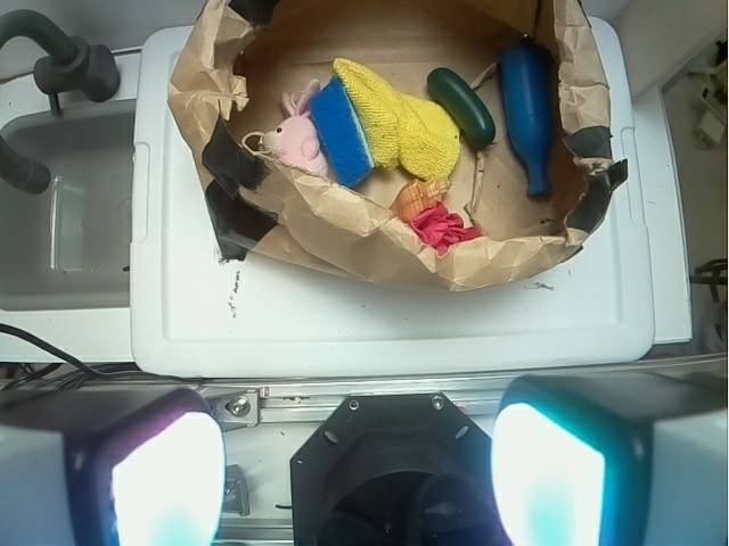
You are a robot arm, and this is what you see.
Q: How much distance separates the camera from the point at x=275, y=42, in cm? A rough figure will do.
A: 29 cm
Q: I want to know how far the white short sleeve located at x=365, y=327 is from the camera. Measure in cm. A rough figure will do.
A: no white short sleeve visible
Q: Point to the white lid.
A: x=376, y=317
